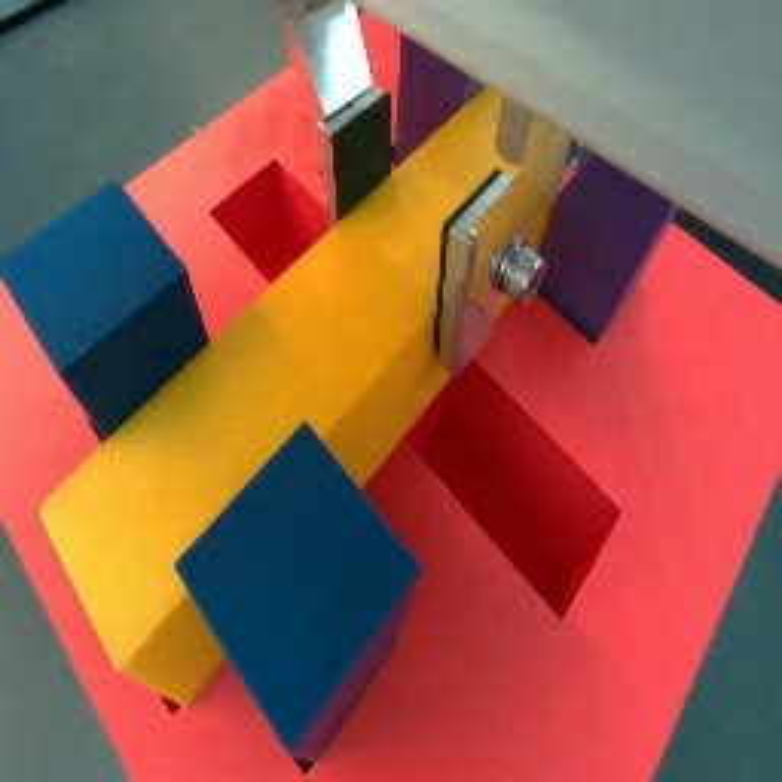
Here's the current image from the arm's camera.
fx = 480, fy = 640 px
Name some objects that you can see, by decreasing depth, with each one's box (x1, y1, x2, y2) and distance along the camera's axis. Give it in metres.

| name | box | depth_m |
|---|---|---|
| purple block | [394, 37, 480, 162] | 0.167 |
| red board | [0, 73, 782, 782] | 0.158 |
| purple block | [541, 159, 675, 342] | 0.143 |
| blue block | [0, 183, 208, 437] | 0.099 |
| blue block | [177, 425, 418, 761] | 0.081 |

